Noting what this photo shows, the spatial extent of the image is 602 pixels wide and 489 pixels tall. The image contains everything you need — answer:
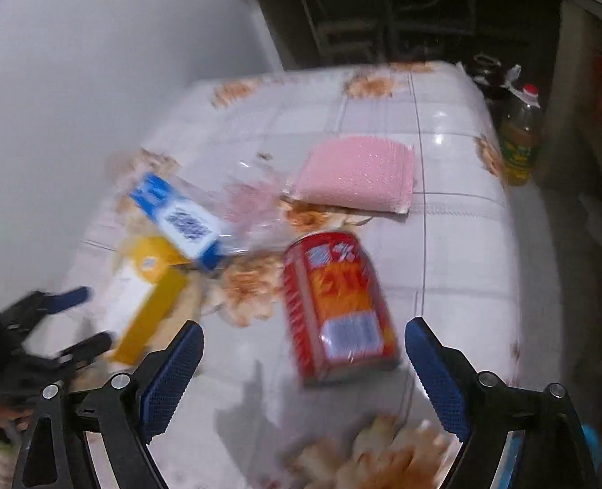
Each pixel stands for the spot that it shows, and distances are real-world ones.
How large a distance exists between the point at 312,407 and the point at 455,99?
405mm

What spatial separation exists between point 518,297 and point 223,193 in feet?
1.045

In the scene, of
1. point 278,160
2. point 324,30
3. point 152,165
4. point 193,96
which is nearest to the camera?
point 278,160

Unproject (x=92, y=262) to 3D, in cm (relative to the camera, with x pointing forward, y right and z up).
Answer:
(32.4, -31.2, -2.3)

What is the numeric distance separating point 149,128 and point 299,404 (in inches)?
23.22

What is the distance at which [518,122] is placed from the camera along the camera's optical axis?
0.552m

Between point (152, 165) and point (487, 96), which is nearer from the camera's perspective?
point (152, 165)

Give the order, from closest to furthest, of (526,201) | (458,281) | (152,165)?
1. (458,281)
2. (152,165)
3. (526,201)

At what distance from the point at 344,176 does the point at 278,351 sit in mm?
156

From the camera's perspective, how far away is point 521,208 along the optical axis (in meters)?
0.663

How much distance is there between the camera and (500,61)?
65.7 cm

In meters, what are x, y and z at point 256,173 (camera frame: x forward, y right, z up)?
(0.314, -0.053, 0.084)

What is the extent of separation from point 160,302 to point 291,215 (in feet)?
0.486

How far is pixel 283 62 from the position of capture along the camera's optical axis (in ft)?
2.990

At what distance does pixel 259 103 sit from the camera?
1.395ft

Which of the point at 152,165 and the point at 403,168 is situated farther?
the point at 152,165

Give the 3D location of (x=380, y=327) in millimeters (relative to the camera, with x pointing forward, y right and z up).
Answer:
(130, 40, -42)

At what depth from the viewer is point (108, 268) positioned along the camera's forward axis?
30.9 centimetres

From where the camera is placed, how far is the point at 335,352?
0.126 m

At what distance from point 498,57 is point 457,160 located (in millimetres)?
1002

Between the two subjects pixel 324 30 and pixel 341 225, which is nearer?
pixel 341 225

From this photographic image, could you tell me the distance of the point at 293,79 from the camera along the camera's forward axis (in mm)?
453

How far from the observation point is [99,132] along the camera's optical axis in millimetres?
380
